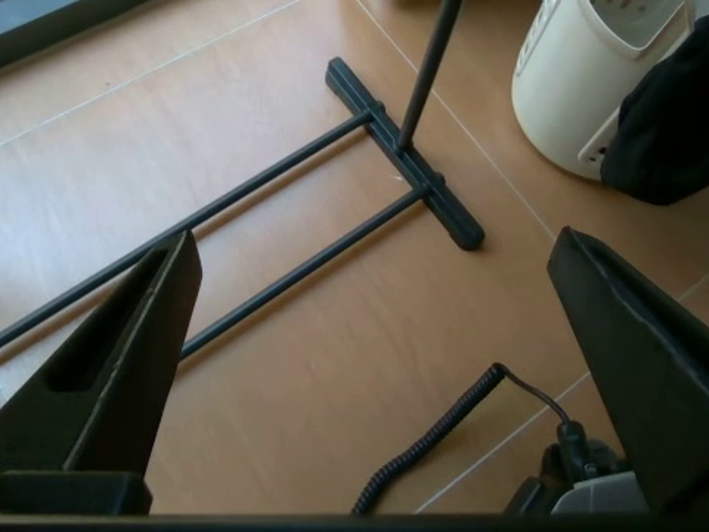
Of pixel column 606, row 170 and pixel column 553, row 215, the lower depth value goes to pixel column 606, row 170.
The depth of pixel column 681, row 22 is 491 mm.
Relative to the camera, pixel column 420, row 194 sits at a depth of 772 mm.
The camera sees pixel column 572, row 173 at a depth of 832 mm.
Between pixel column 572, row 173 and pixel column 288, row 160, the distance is 481 mm.
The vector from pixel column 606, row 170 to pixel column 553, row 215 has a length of 168 mm.
